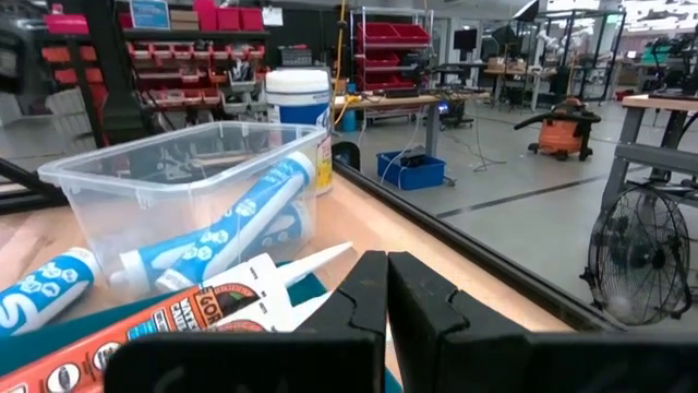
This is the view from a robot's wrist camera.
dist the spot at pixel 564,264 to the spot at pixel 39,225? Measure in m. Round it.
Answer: 2.09 metres
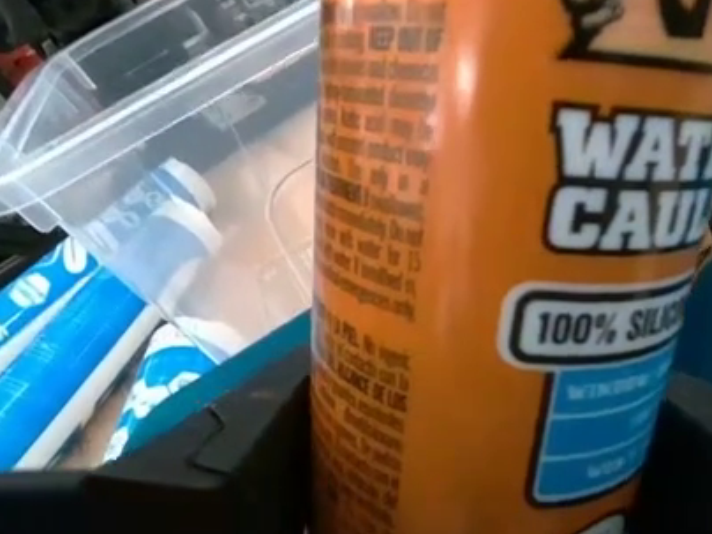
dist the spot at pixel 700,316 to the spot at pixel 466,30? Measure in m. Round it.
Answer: 0.19 metres
